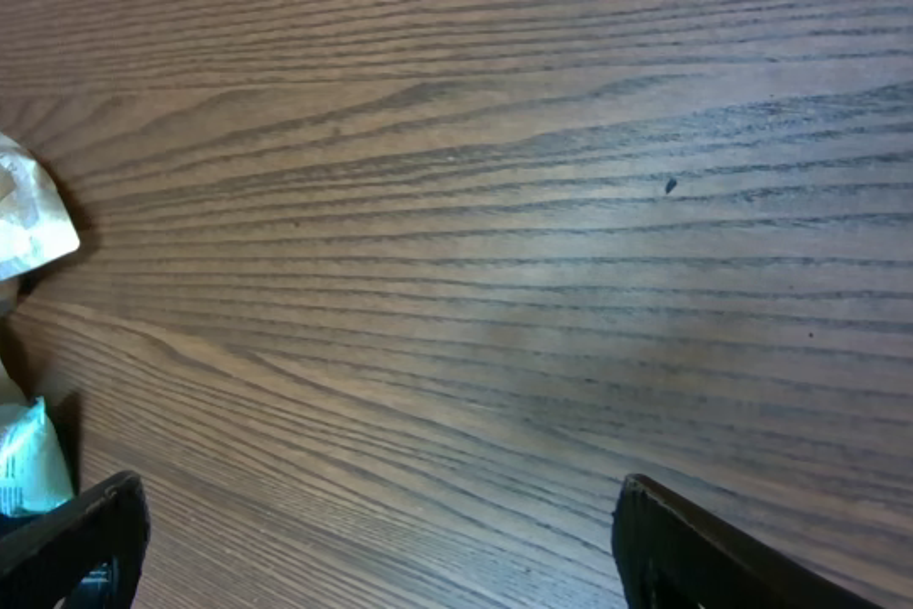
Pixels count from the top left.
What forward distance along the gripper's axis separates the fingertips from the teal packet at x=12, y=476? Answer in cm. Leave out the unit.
16.3
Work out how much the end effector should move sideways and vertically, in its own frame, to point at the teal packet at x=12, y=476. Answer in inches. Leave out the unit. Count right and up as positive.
-8.1, -5.7
